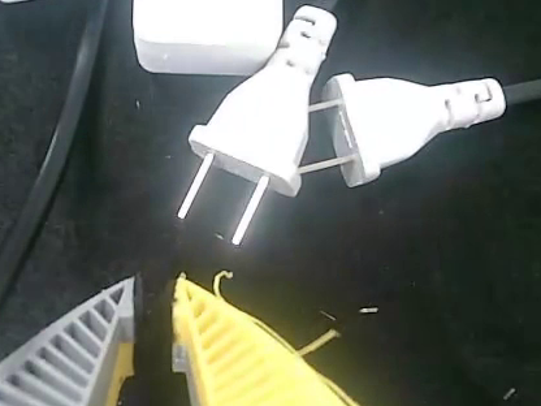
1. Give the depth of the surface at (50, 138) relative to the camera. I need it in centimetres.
13.0 cm
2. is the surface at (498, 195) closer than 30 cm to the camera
yes
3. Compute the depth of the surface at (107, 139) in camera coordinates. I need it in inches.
5.2 in
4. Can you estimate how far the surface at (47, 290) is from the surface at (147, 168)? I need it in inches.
1.4 in
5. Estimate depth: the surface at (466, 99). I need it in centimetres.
14.2 cm
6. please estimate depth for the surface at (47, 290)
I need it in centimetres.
12.7 cm
